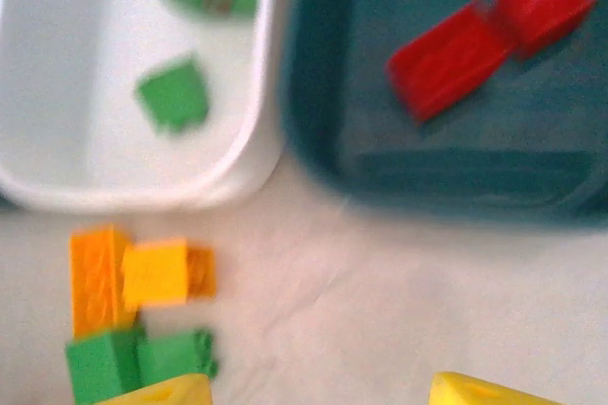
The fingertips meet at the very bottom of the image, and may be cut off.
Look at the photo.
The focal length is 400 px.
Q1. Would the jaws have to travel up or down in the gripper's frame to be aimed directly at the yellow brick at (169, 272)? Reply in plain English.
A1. You'd move down.

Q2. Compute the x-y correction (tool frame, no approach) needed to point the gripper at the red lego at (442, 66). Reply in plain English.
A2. It needs 61 mm right and 65 mm up.

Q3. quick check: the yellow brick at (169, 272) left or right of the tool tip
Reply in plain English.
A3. Left, no doubt.

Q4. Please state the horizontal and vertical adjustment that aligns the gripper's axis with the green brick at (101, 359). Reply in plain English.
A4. The gripper should go 118 mm left and 80 mm down.

